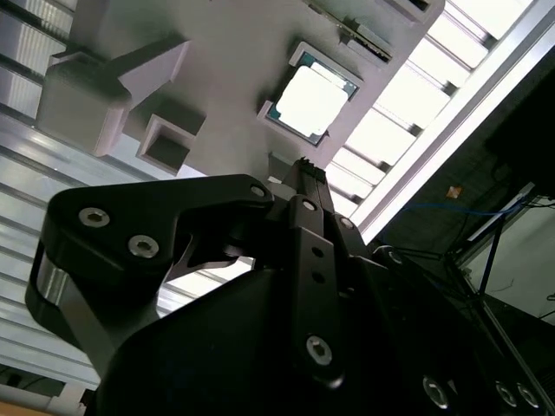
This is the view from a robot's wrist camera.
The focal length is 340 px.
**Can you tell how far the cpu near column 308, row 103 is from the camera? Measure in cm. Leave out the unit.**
25.2

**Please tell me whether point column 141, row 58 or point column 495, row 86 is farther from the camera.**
point column 495, row 86

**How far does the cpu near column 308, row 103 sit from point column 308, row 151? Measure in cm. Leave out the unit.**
4.6

